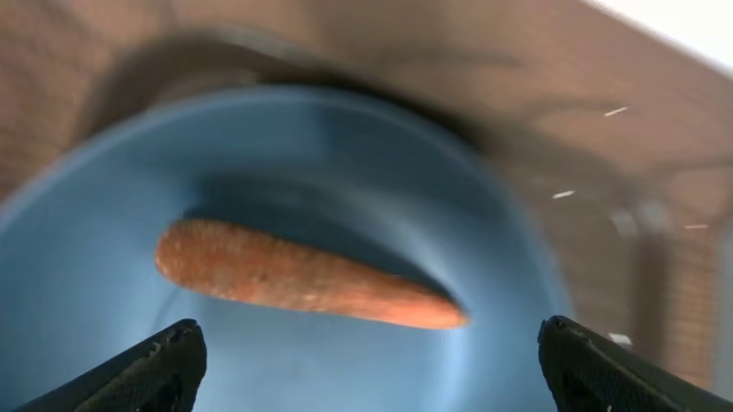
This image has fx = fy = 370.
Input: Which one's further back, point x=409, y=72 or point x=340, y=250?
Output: The more distant is point x=409, y=72.
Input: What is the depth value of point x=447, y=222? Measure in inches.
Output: Estimated at 6.3 inches.
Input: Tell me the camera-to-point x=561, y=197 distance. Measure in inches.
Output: That's 8.4 inches.
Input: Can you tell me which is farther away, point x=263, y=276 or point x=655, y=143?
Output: Point x=655, y=143 sits farther back.
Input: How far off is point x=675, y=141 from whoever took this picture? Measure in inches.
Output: 9.8 inches from the camera.
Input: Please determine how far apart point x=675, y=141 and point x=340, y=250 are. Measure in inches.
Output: Close to 9.6 inches.
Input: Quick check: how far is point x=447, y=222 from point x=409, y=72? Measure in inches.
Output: About 3.4 inches apart.
